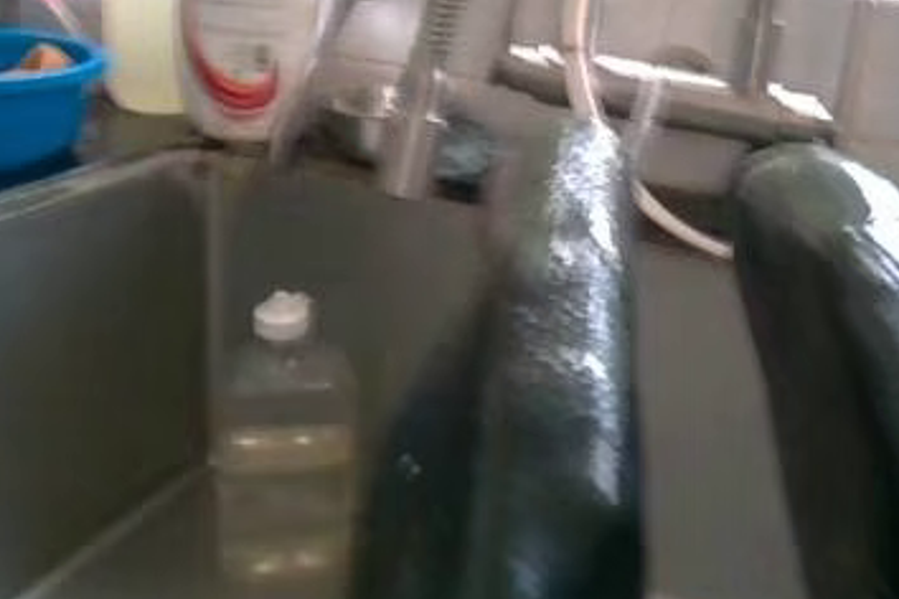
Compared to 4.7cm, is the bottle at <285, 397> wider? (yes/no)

yes

